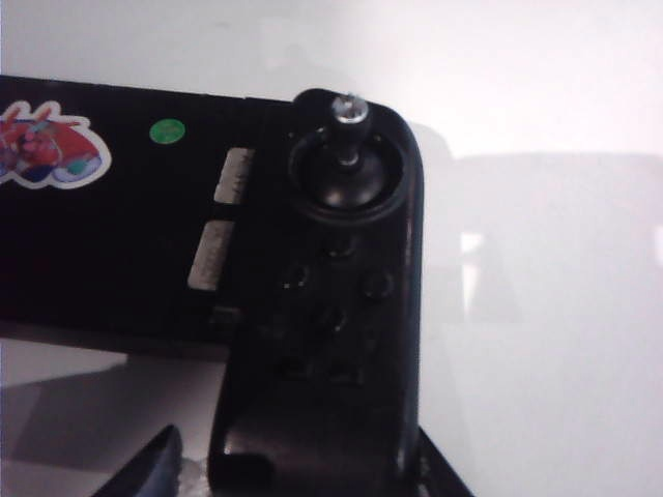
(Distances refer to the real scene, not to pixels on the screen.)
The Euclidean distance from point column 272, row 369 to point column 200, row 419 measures 5.0 centimeters.
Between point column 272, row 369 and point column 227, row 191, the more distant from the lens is point column 227, row 191.
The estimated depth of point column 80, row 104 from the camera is 14.0 centimeters.
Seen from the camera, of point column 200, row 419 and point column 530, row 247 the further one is point column 530, row 247.
